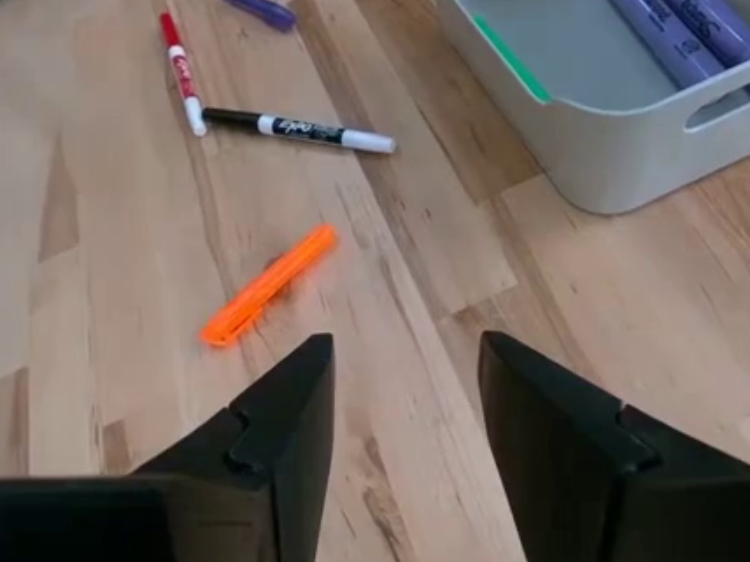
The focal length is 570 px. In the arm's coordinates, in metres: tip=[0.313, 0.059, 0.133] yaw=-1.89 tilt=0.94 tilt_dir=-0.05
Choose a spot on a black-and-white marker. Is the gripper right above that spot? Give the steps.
Black-and-white marker: at (256, 123)
Where the gripper would land: (508, 478)
Gap right in the image ≈ -0.122 m
Gap up in the image ≈ 0.210 m
Image right, in the arm's axes = (cos(yaw), sin(yaw)) = (cos(-1.89), sin(-1.89)) = (-0.314, -0.949)
Image up, in the arm's axes = (-sin(yaw), cos(yaw)) = (0.949, -0.314)
Move = gap right × image right + gap up × image up = -0.122 × (-0.314, -0.949) + 0.210 × (0.949, -0.314) = (0.238, 0.050) m
Target = tip + move = (0.313, 0.059) + (0.238, 0.050) = (0.551, 0.109) m
Distance to move = √(0.238² + 0.050²) = 0.243 m
Lined up (within 0.02 m)? 0.243 ≥ 0.02, so no
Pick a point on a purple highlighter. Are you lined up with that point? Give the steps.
Purple highlighter: at (275, 14)
Where the gripper would land: (508, 478)
Gap right in the image ≈ -0.119 m
Gap up in the image ≈ 0.317 m
Image right, in the arm's axes = (cos(yaw), sin(yaw)) = (cos(-1.89), sin(-1.89)) = (-0.314, -0.949)
Image up, in the arm's axes = (-sin(yaw), cos(yaw)) = (0.949, -0.314)
Move = gap right × image right + gap up × image up = -0.119 × (-0.314, -0.949) + 0.317 × (0.949, -0.314) = (0.338, 0.013) m
Target = tip + move = (0.313, 0.059) + (0.338, 0.013) = (0.651, 0.072) m
Distance to move = √(0.338² + 0.013²) = 0.338 m
Lined up (within 0.02 m)? 0.338 ≥ 0.02, so no
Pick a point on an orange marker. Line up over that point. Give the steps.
Orange marker: at (233, 319)
Where the gripper would land: (508, 478)
Gap right in the image ≈ -0.124 m
Gap up in the image ≈ 0.079 m
Image right, in the arm's axes = (cos(yaw), sin(yaw)) = (cos(-1.89), sin(-1.89)) = (-0.314, -0.949)
Image up, in the arm's axes = (-sin(yaw), cos(yaw)) = (0.949, -0.314)
Move = gap right × image right + gap up × image up = -0.124 × (-0.314, -0.949) + 0.079 × (0.949, -0.314) = (0.114, 0.093) m
Target = tip + move = (0.313, 0.059) + (0.114, 0.093) = (0.427, 0.152) m
Distance to move = √(0.114² + 0.093²) = 0.147 m
Lined up to begin with (within 0.02 m)? 0.147 ≥ 0.02, so no
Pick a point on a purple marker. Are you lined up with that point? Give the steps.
Purple marker: at (689, 62)
Where the gripper would land: (508, 478)
Gap right in the image ≈ 0.111 m
Gap up in the image ≈ 0.179 m
Image right, in the arm's axes = (cos(yaw), sin(yaw)) = (cos(-1.89), sin(-1.89)) = (-0.314, -0.949)
Image up, in the arm's axes = (-sin(yaw), cos(yaw)) = (0.949, -0.314)
Move = gap right × image right + gap up × image up = 0.111 × (-0.314, -0.949) + 0.179 × (0.949, -0.314) = (0.135, -0.162) m
Target = tip + move = (0.313, 0.059) + (0.135, -0.162) = (0.448, -0.103) m
Distance to move = √(0.135² + (-0.162)²) = 0.211 m
Lined up (within 0.02 m)? 0.211 ≥ 0.02, so no
